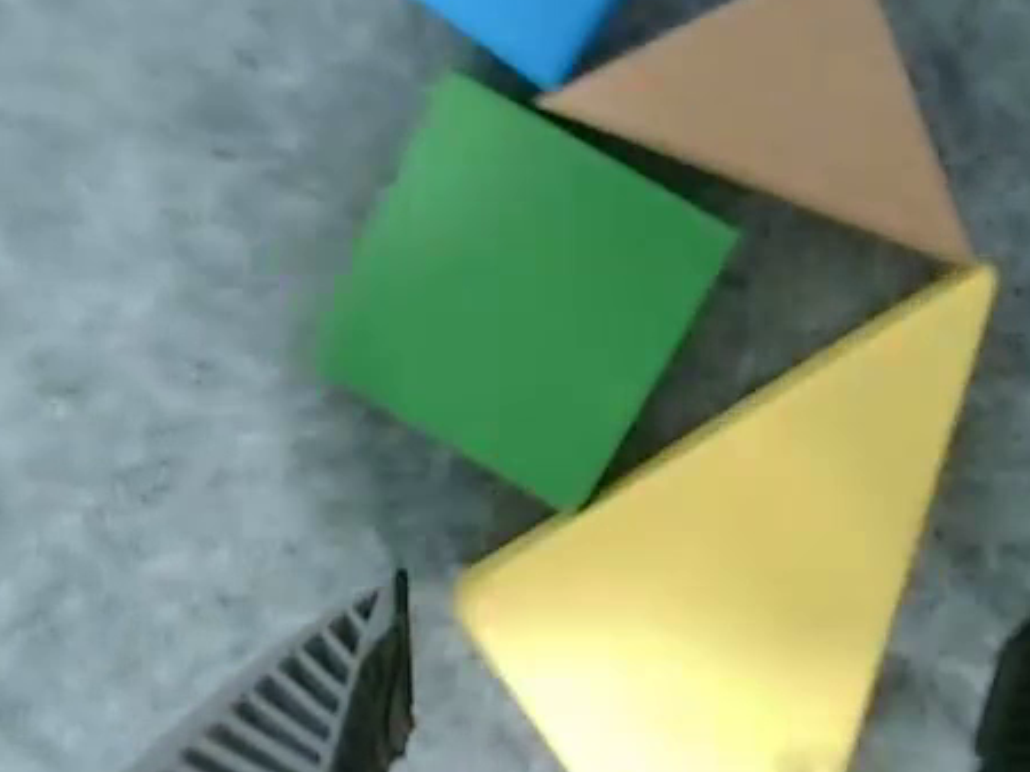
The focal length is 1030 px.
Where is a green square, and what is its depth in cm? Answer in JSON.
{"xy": [525, 287], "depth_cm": 11.0}
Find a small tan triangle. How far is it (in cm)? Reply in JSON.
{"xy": [788, 115], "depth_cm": 10.4}
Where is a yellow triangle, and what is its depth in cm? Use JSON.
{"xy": [742, 667], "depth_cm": 11.7}
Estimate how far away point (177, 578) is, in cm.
13.2
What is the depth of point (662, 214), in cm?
10.7
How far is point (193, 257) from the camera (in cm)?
12.3
